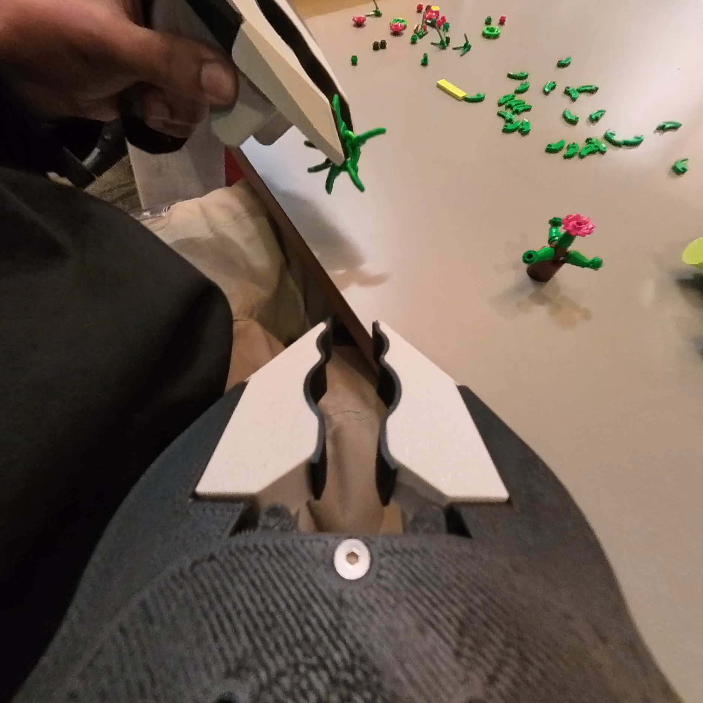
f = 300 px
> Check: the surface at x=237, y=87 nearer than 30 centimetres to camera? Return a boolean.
True
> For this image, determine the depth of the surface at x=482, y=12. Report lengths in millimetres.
349 millimetres.
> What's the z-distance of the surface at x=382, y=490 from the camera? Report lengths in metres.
0.083 metres.
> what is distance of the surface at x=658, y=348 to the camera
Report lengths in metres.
0.162 metres.
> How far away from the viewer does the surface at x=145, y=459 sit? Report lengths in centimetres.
13.8 centimetres.
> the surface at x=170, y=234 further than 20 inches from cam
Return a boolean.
False
